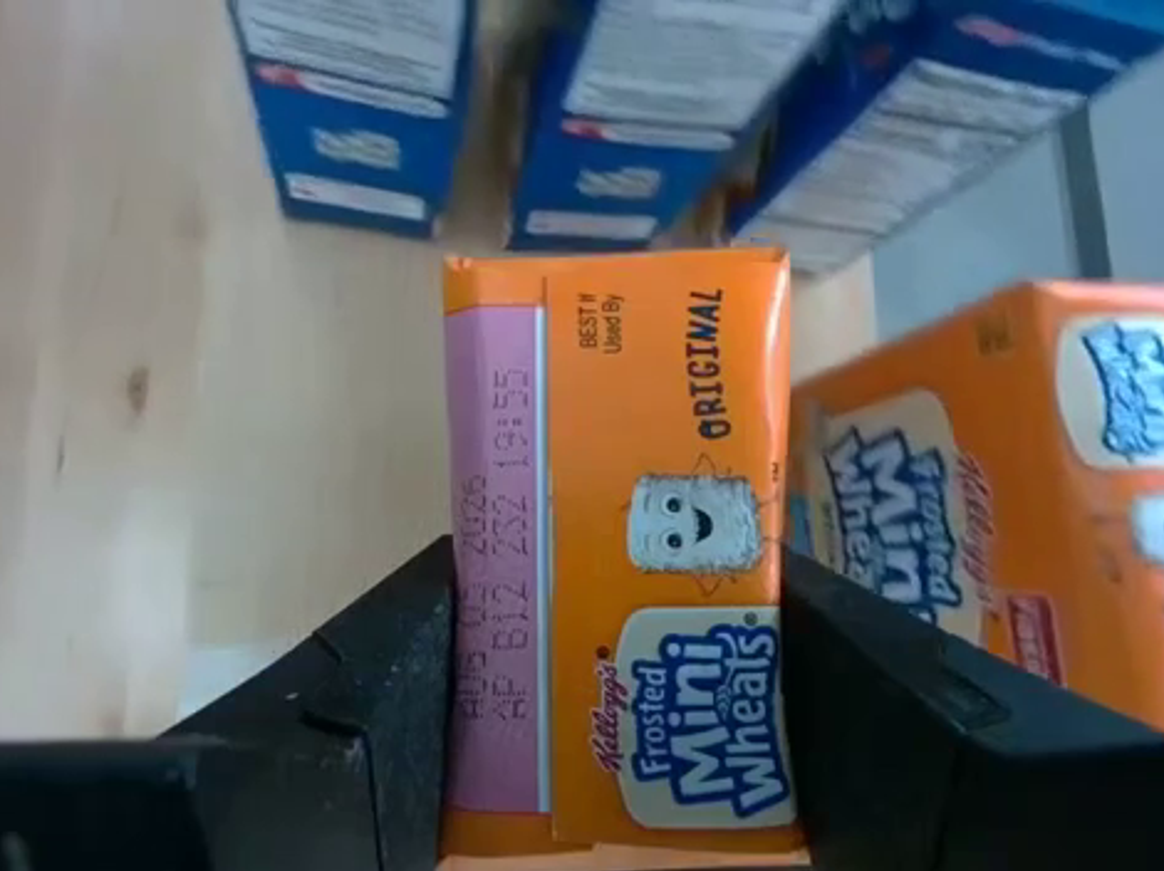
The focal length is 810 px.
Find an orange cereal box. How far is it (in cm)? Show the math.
Pixel: (617, 535)
Edge pixels: (456, 568), (780, 560)
Size in the image = √((780 − 456)² + (568 − 560)²) = 324 px
True size ≈ 3.5 cm
Depth = focal length × true size / size in the image = 810 × 3.5 / 324 = 8.8 cm
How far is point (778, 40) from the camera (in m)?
0.135
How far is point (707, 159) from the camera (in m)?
0.175
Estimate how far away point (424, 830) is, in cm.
8.0
